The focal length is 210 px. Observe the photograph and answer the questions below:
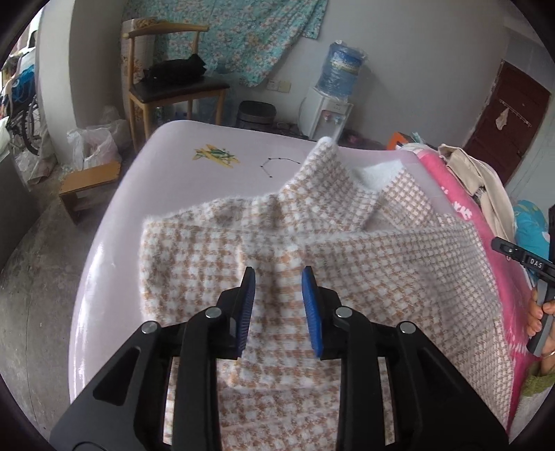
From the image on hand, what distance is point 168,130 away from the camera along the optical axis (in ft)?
1.026

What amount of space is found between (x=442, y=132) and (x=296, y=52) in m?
1.807

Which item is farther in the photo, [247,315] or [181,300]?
[181,300]

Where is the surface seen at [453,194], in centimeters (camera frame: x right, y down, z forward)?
(41.1, -6.4, 37.4)

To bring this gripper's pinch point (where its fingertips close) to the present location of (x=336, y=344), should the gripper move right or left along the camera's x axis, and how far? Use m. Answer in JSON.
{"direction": "right", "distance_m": 0.022}

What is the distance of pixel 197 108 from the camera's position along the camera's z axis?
4.007ft

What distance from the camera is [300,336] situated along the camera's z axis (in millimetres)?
135

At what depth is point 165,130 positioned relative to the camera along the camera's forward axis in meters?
0.313

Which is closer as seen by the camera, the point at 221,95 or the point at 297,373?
the point at 297,373

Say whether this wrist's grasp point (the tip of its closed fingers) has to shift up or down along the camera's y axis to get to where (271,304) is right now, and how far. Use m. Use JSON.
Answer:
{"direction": "down", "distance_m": 0.024}

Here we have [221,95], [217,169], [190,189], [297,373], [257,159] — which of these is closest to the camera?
[297,373]

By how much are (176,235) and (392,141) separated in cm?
104.9

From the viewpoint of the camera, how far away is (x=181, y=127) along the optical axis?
0.325m

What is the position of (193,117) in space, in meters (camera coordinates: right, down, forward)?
(-0.591, -0.717, 1.257)

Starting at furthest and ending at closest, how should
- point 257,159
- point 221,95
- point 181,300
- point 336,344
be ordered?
point 221,95, point 257,159, point 181,300, point 336,344

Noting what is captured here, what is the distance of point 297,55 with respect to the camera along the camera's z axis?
1161 mm

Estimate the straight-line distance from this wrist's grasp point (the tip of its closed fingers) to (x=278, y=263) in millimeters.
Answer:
38

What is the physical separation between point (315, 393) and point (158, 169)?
0.299 meters

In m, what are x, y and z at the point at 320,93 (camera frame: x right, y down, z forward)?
(0.284, -0.887, 1.262)

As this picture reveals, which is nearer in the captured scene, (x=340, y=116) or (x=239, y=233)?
(x=239, y=233)

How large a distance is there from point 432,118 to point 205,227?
240.9cm

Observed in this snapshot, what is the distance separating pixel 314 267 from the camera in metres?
0.169

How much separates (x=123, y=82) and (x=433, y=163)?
5.257ft

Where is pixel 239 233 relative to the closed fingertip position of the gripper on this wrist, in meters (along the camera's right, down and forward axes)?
(-0.035, -0.024, 0.055)

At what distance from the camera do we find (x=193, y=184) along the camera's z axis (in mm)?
248

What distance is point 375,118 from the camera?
5.250ft

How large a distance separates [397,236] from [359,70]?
1.401 metres
